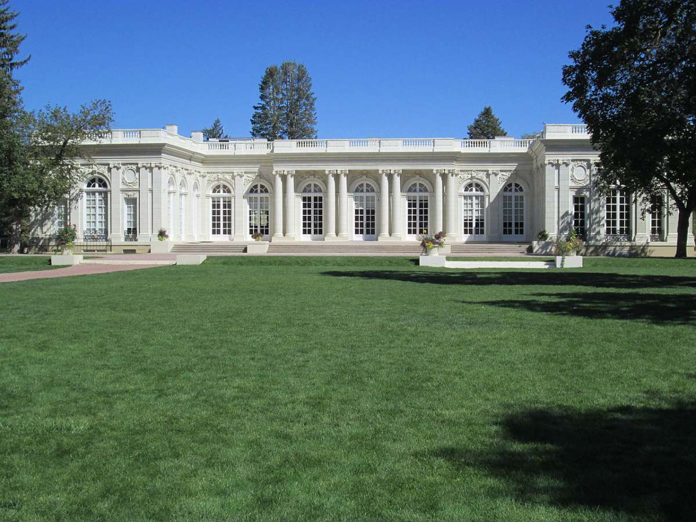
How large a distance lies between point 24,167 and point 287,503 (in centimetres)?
3882

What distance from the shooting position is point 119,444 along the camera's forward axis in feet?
16.7

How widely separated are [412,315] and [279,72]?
2349 inches

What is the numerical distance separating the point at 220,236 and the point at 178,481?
43.6 m

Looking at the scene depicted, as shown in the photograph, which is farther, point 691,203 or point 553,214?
point 553,214

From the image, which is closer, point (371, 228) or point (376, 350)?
point (376, 350)

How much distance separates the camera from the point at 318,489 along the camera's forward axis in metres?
4.21

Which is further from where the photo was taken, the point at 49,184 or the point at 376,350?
the point at 49,184

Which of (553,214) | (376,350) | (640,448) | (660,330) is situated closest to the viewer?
(640,448)

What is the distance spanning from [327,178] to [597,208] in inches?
675

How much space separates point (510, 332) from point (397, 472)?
5.85 meters

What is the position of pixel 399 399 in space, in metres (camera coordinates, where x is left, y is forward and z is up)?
(-0.48, 6.25, -1.29)

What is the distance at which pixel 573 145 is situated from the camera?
1569 inches

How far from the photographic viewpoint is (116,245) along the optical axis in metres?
41.4

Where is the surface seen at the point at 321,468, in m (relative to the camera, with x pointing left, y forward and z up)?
(0.18, 4.55, -1.41)

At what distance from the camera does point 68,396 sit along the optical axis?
6.39 meters

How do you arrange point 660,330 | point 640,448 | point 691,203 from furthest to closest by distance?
point 691,203 > point 660,330 > point 640,448

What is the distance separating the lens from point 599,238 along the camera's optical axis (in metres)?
40.2

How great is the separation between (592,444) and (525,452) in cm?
55

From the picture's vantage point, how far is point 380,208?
45.1 metres

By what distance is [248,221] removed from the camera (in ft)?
154

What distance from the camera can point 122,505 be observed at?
4043 mm

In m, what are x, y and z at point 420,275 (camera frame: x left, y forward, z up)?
(-2.56, 23.77, -0.50)
